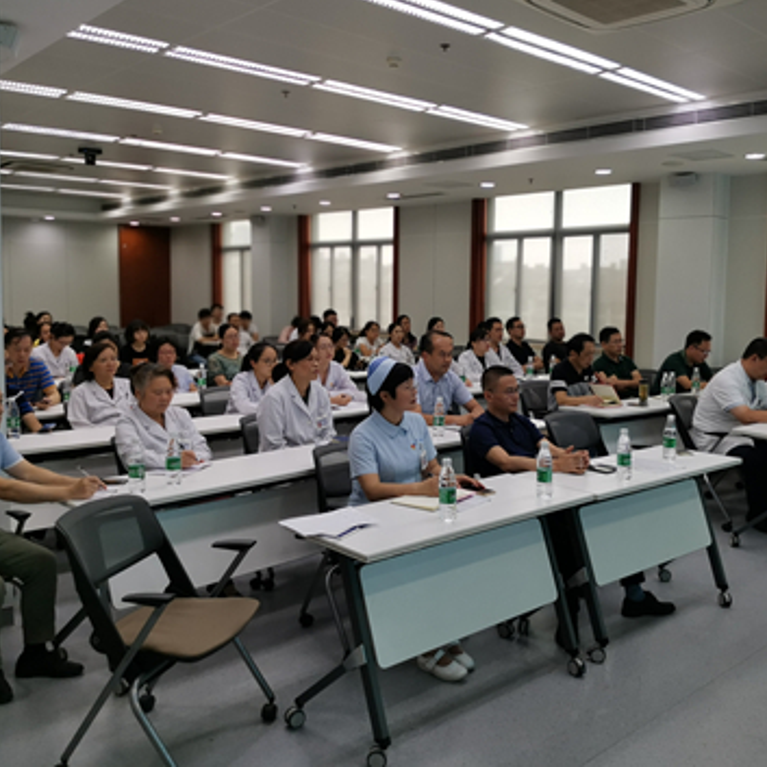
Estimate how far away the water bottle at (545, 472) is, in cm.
339.5
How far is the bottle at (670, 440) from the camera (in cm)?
415.8
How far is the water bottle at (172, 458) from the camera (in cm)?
347.0
